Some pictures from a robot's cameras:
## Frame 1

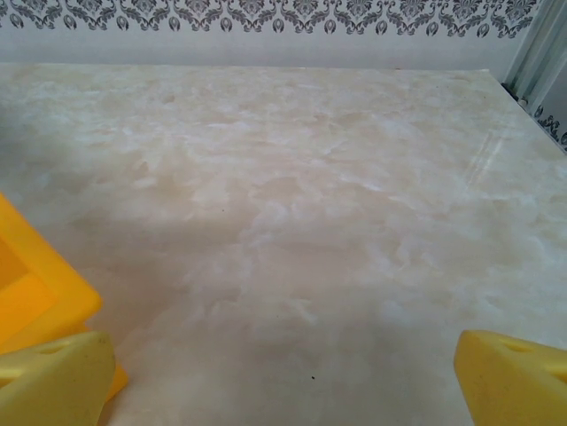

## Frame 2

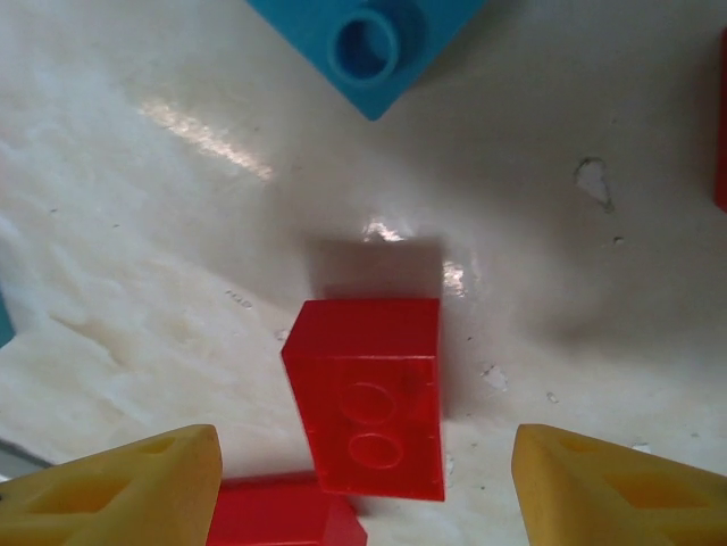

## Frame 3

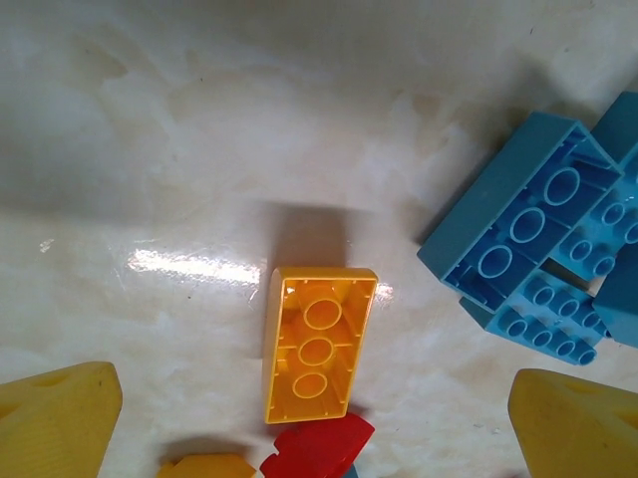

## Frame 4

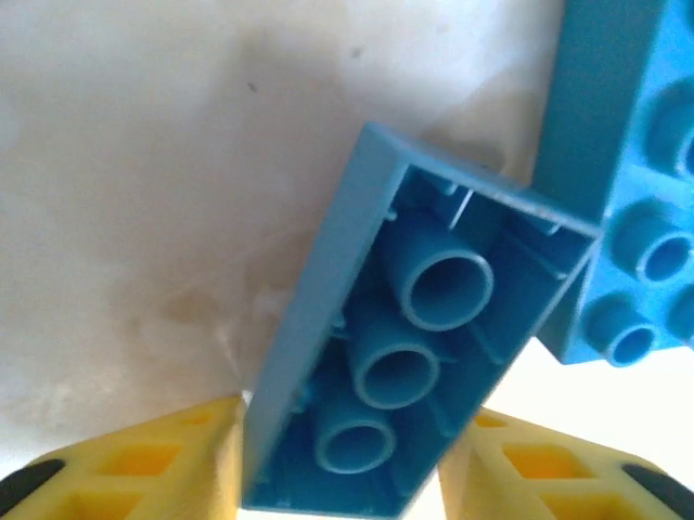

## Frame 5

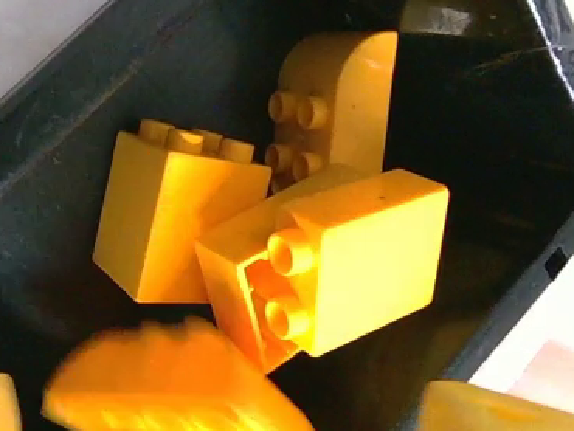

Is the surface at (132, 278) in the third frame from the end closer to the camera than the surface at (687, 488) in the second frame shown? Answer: No
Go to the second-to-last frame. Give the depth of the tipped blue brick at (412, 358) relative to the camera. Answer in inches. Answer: 2.8in
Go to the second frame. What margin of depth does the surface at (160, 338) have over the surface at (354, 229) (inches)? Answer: 1.2in
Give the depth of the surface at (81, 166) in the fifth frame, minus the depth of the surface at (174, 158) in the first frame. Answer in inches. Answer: -5.0in
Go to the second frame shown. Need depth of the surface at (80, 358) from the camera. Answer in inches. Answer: 5.5in
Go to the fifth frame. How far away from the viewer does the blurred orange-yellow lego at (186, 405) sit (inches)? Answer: 5.3in
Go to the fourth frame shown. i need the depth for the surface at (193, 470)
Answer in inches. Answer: 2.5in
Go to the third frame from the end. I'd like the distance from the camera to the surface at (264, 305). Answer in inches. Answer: 5.9in
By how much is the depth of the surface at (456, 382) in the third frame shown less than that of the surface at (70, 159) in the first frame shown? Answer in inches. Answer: 3.7in
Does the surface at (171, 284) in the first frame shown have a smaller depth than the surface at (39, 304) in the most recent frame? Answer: No
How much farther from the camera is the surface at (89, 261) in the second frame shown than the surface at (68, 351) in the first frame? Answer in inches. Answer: 1.6in
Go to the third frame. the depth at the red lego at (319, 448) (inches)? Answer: 6.3in
